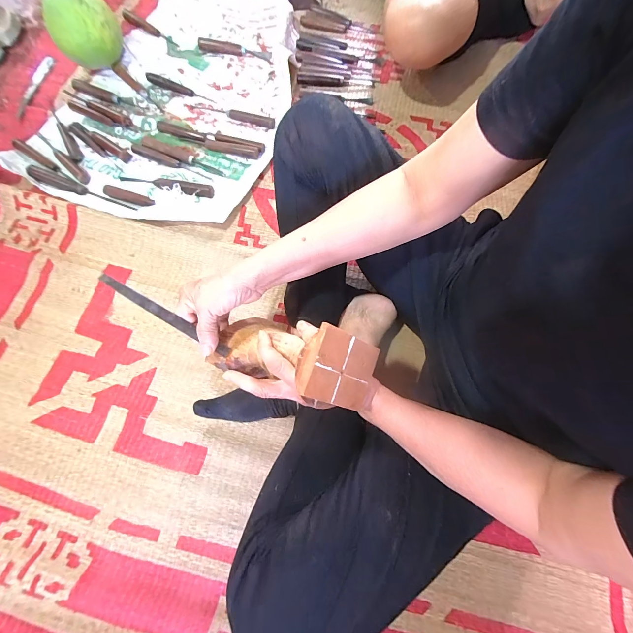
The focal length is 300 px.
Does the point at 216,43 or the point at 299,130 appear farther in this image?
the point at 216,43

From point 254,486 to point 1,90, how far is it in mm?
944

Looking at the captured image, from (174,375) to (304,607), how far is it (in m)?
0.38

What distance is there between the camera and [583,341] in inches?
7.36

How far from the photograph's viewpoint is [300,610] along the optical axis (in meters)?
0.23

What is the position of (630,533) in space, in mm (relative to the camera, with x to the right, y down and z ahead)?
(187, 129, 179)

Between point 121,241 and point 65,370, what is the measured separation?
0.795 feet

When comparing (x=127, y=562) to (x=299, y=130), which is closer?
(x=299, y=130)

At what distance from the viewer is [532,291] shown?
0.748 ft

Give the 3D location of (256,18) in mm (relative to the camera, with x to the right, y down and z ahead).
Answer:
(-142, -708, 716)

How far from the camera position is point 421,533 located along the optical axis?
291mm

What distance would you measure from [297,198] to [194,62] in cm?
55.4

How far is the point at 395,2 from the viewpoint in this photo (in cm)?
52.8

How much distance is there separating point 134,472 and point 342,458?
0.34 meters

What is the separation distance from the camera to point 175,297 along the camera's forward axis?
53.6 centimetres

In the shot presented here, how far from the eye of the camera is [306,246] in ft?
1.11

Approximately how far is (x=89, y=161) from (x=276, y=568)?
2.493 ft

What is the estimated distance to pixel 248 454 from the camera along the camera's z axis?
0.47 metres

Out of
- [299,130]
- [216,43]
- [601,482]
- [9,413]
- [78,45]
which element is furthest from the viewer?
[216,43]

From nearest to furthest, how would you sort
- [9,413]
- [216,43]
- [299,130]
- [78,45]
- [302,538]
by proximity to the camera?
1. [302,538]
2. [299,130]
3. [9,413]
4. [78,45]
5. [216,43]

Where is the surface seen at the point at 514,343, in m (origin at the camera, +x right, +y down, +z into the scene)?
(0.162, 0.022, 0.246)

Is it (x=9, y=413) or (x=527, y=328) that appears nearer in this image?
(x=527, y=328)

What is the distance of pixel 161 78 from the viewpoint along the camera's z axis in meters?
0.66
